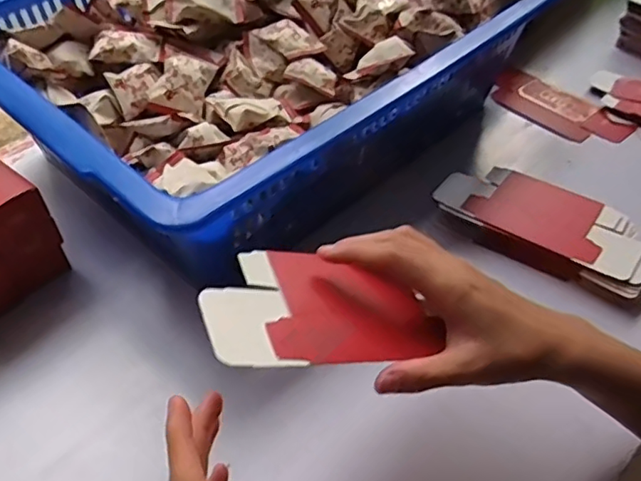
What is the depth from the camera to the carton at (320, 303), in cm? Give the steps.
Opposite edges: (206, 332), (441, 323)
Real span across the line of sight ≈ 12.7 cm
Span in the image = √((441 - 206)² + (332 - 323)²) = 235 px
Focal length ≈ 550 px
Distance from the camera = focal length · real span / span in the image = 550 · 12.7 / 235 = 29.7 cm
